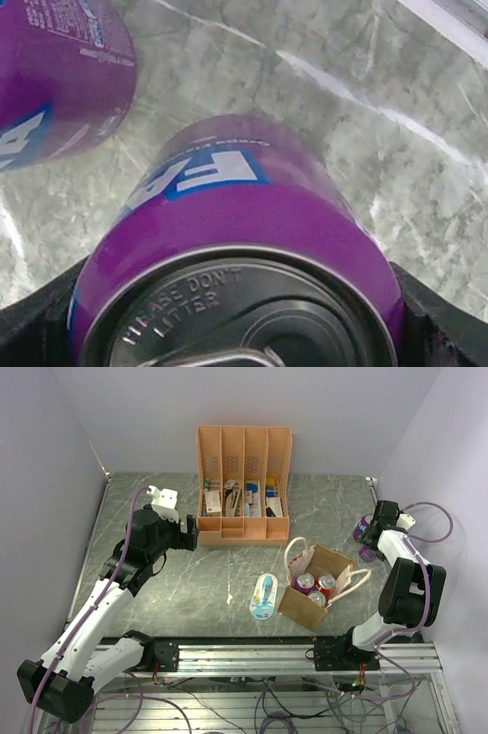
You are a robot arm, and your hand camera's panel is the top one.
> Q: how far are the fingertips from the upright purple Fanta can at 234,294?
Roughly 0.058 meters
